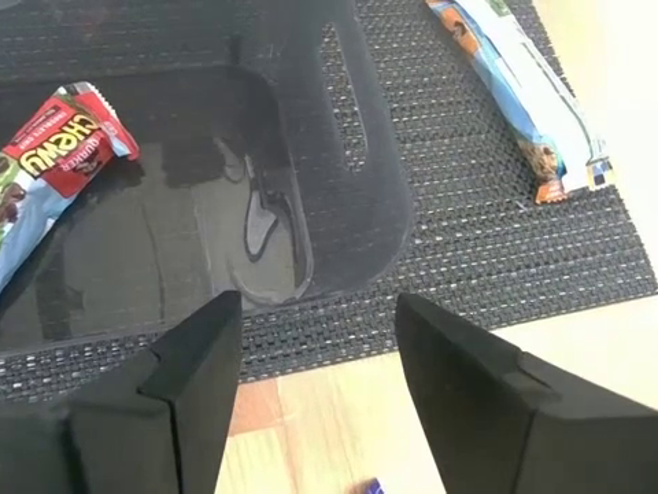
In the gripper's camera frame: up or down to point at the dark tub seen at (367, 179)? up
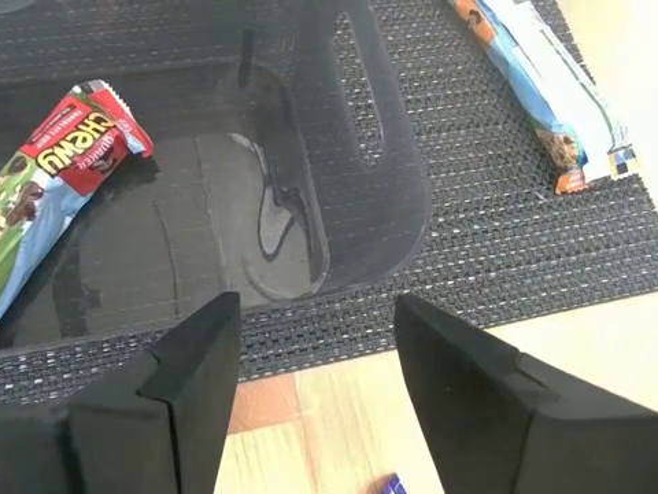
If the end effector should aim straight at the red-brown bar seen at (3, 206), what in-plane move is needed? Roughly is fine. 4 in to the left, then 1 in up
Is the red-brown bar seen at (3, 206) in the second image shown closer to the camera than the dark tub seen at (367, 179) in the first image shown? yes
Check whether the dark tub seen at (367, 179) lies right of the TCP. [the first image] yes
